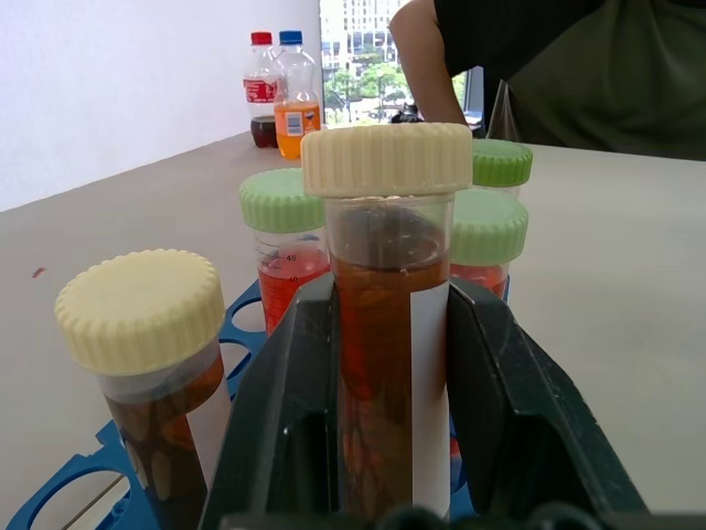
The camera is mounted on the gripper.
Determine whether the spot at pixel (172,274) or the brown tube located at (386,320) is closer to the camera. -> brown tube located at (386,320)
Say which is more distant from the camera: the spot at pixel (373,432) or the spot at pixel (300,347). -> spot at pixel (373,432)
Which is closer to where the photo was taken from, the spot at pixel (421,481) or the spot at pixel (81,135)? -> spot at pixel (421,481)
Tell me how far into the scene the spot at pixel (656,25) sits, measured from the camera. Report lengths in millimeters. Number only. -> 651
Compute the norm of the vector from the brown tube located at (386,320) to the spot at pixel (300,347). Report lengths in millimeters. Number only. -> 18
